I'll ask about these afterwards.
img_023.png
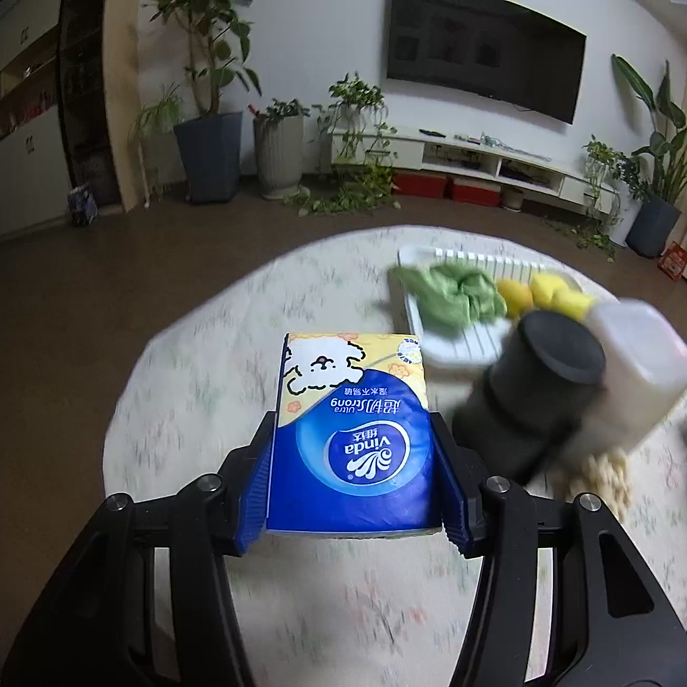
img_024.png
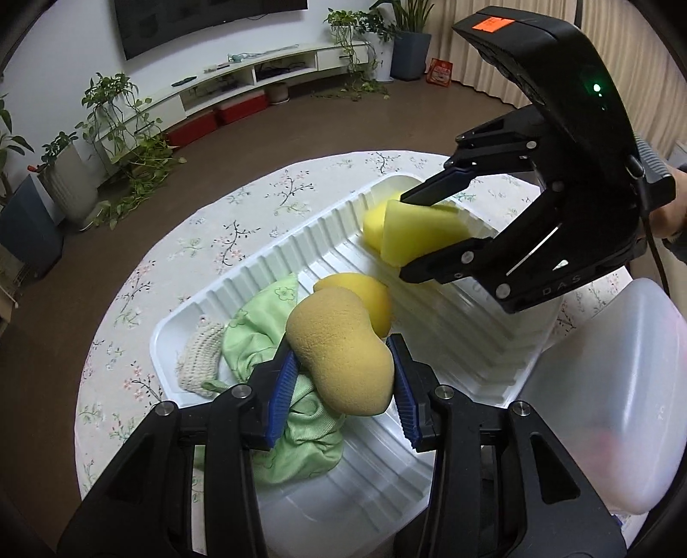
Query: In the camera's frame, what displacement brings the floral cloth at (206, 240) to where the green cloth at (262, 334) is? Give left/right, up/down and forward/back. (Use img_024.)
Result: right by 9.0 centimetres, then down by 6.7 centimetres, then back by 9.9 centimetres
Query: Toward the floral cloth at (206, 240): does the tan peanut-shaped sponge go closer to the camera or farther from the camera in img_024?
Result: farther
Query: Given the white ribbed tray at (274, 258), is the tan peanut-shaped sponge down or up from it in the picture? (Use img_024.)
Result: down
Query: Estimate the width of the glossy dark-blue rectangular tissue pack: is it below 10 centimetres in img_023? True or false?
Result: true
